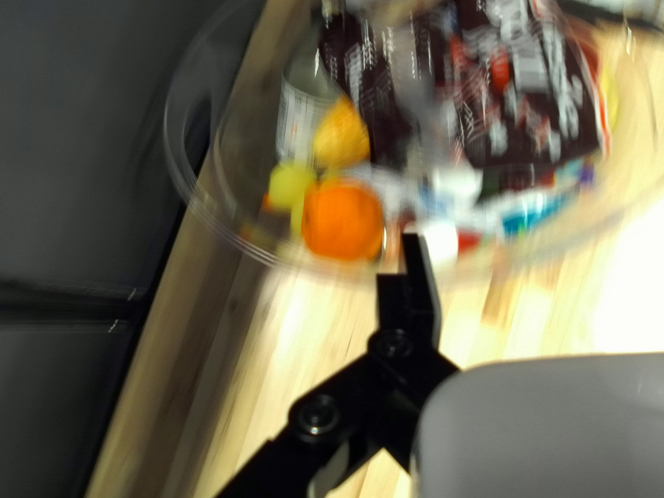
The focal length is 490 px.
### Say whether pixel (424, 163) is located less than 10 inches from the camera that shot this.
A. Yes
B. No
B. No

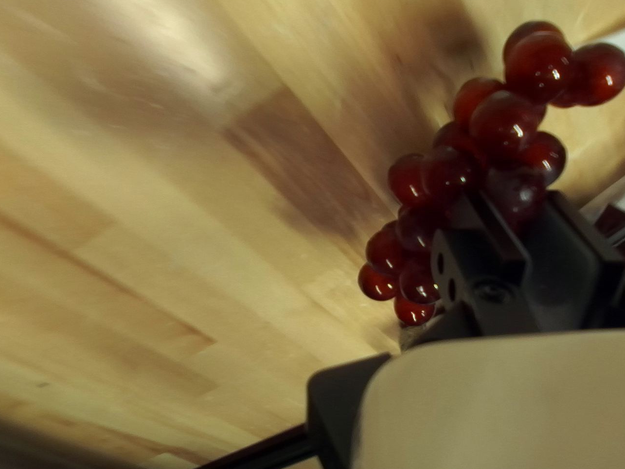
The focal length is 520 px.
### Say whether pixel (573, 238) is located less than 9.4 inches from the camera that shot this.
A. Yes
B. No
A. Yes

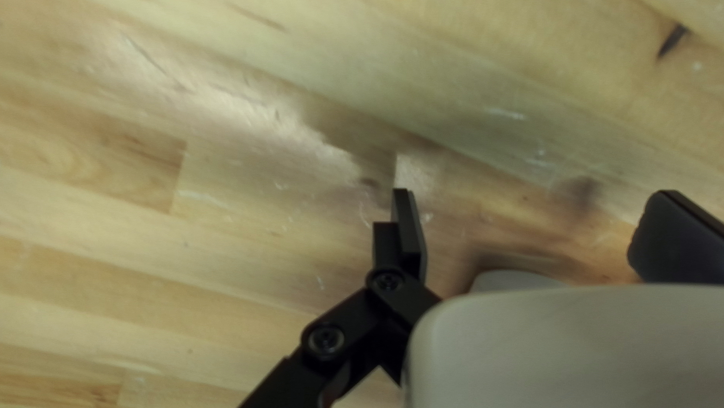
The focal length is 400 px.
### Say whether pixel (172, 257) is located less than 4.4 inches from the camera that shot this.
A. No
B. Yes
A. No

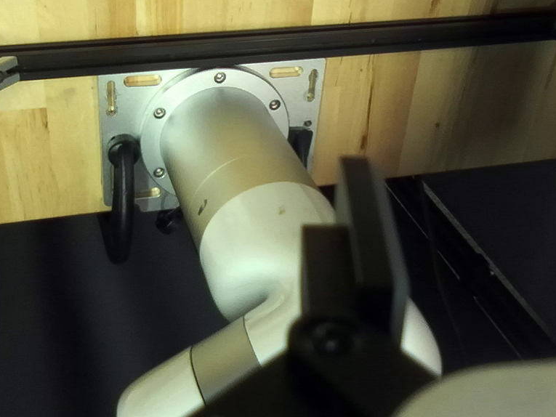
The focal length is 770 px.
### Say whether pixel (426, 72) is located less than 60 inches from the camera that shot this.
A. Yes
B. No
A. Yes

